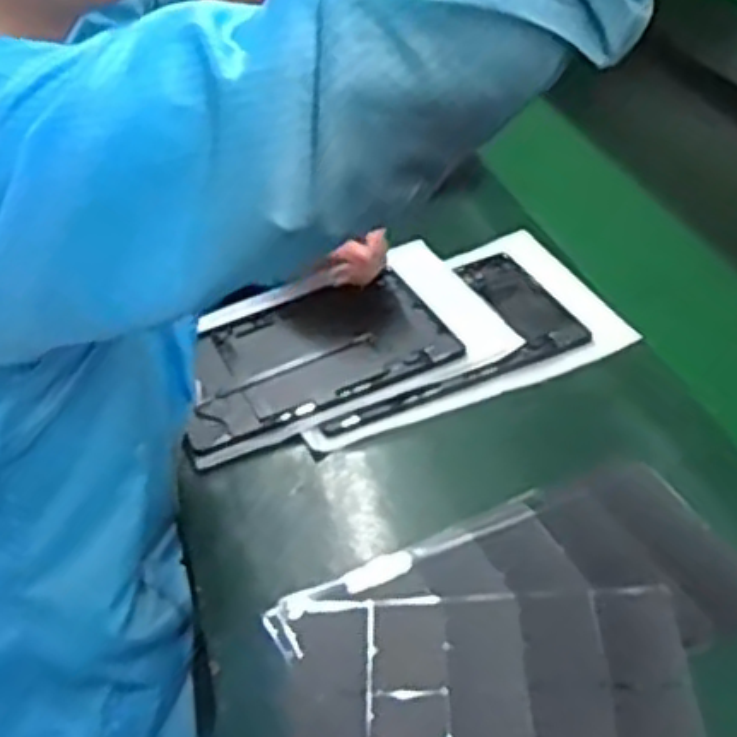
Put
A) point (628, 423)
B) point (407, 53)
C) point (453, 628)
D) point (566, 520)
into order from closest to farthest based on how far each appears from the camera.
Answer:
1. point (407, 53)
2. point (453, 628)
3. point (566, 520)
4. point (628, 423)

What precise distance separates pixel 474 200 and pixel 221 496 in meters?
0.436

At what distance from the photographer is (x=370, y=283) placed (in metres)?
0.910

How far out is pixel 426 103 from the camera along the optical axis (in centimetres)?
41.0

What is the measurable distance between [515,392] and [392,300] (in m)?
0.155

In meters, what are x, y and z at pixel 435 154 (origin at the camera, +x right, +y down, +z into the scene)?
(0.028, -0.091, 0.434)

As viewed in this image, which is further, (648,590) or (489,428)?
(489,428)

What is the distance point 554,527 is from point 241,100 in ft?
1.282

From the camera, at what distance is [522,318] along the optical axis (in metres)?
0.867

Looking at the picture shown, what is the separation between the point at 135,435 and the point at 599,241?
0.521m

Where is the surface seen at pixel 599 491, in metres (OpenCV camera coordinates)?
(0.157, 0.084, 0.706)

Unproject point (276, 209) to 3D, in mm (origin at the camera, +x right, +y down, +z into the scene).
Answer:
(-38, -66, 422)

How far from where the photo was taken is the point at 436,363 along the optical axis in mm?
831

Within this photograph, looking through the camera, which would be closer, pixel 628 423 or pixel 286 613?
pixel 286 613

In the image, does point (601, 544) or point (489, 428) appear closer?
point (601, 544)

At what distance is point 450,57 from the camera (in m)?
0.399

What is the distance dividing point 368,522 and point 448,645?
0.398 feet

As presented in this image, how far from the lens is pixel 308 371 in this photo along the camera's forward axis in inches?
32.95

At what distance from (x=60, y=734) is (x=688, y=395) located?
0.514 m

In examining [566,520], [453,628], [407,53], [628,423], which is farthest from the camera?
[628,423]

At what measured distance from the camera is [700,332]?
0.873 meters

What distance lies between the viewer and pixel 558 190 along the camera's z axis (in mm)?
1020

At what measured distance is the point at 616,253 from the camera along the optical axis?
3.166 feet
